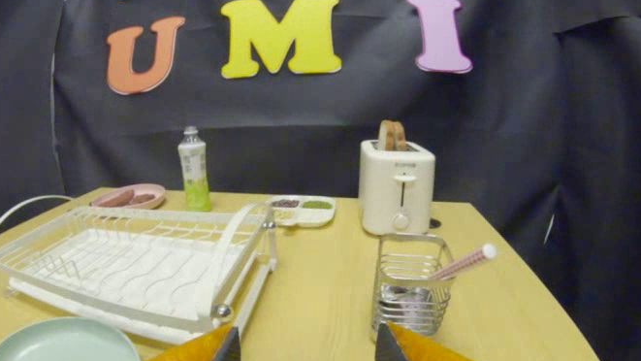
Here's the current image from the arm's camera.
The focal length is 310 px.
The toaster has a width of 127 millimeters.
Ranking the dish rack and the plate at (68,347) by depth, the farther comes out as the dish rack.
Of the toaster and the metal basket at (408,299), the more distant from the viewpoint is the toaster.
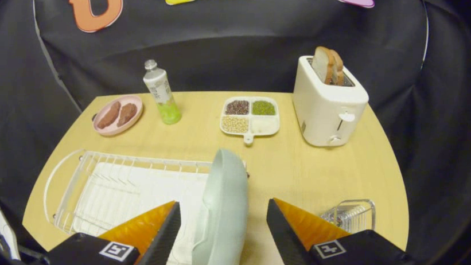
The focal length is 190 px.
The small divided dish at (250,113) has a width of 163 millimeters.
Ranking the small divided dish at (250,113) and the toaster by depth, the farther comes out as the small divided dish.
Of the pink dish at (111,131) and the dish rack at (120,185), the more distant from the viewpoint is the pink dish.
